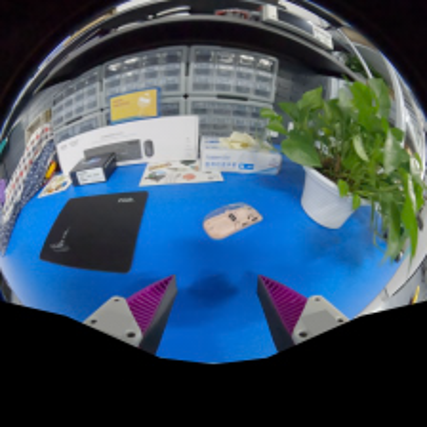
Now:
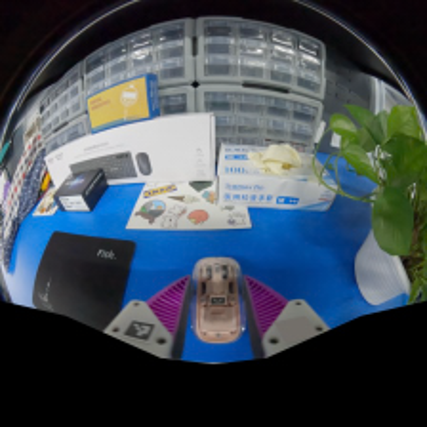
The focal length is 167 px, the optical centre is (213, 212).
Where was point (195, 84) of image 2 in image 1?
[185, 96]
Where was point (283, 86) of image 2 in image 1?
[243, 96]
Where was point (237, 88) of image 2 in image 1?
[213, 99]
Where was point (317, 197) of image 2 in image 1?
[267, 163]
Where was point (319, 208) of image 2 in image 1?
[270, 173]
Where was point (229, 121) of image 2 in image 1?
[207, 120]
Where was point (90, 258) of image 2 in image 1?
[112, 204]
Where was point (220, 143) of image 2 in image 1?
[200, 136]
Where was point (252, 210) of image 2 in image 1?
[223, 173]
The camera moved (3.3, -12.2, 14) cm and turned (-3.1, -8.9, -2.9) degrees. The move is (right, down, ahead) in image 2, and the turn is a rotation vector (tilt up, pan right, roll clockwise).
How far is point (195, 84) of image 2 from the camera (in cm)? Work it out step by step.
In image 1: (185, 96)
Lens distortion: too large to triangulate
Depth by eye ≈ 26.2 cm
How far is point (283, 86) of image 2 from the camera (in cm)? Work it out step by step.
In image 1: (243, 96)
Lens distortion: too large to triangulate
Depth by eye ≈ 24.7 cm
